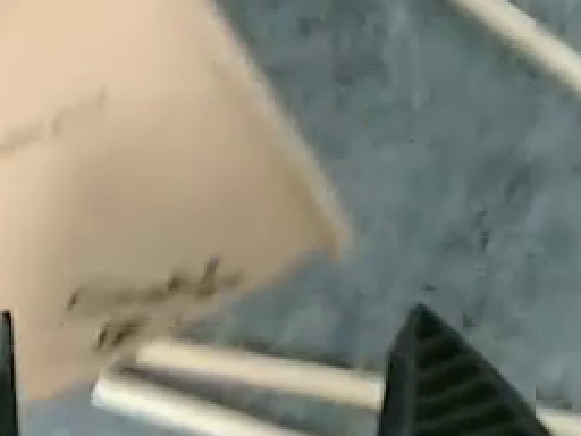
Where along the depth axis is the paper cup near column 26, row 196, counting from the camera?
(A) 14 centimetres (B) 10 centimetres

A

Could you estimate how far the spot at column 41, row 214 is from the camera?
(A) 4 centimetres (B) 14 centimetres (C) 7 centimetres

B

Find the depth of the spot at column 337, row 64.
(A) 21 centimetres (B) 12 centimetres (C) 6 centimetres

A

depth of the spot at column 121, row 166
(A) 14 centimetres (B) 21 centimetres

A

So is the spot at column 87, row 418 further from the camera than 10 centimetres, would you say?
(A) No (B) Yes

B

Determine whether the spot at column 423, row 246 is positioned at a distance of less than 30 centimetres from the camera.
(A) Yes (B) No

A

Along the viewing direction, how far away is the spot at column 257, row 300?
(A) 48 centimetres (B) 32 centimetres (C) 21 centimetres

C

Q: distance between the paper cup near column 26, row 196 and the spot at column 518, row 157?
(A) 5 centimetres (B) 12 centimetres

B

